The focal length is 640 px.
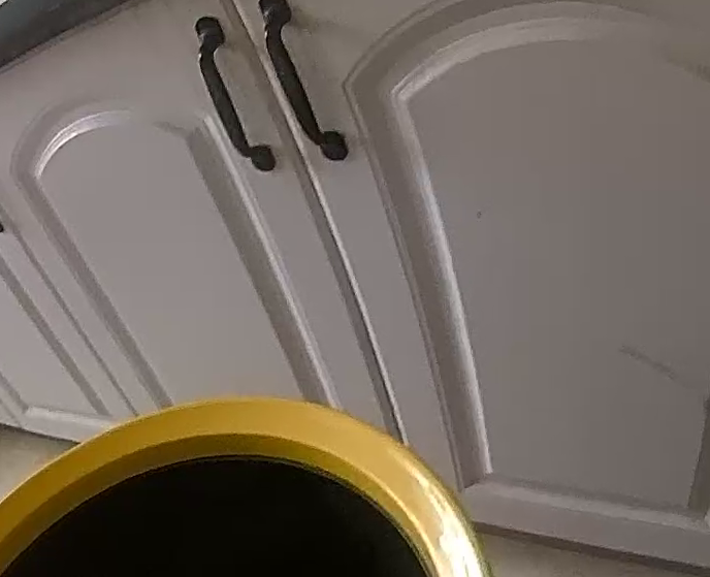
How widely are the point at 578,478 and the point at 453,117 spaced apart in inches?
13.63

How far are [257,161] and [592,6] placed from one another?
0.270 meters

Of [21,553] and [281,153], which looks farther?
[281,153]

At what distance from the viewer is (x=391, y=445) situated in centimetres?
24.2

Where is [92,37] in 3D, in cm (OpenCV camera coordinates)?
(-19.4, -21.3, 45.4)

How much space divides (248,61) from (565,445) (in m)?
0.404

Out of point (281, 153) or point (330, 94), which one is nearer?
point (330, 94)

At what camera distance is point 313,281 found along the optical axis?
0.543m

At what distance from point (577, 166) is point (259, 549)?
0.299m

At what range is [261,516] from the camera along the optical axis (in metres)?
0.297

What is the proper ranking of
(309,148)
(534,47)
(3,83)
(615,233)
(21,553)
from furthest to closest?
1. (3,83)
2. (309,148)
3. (615,233)
4. (534,47)
5. (21,553)

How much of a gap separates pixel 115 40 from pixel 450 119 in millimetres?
261

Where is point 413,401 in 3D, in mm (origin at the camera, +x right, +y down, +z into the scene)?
(55, 102, 583)

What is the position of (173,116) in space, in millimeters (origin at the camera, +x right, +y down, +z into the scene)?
(-136, -143, 483)

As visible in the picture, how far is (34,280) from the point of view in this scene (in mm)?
710

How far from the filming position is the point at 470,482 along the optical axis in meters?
0.621

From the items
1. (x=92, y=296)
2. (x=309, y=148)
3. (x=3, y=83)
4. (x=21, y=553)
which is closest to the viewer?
(x=21, y=553)

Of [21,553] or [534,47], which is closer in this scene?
[21,553]

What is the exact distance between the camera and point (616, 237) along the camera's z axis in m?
0.400

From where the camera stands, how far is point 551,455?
21.61 inches

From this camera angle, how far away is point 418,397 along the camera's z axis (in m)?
0.579

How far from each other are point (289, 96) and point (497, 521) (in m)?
0.476

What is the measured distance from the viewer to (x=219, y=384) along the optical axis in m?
0.698
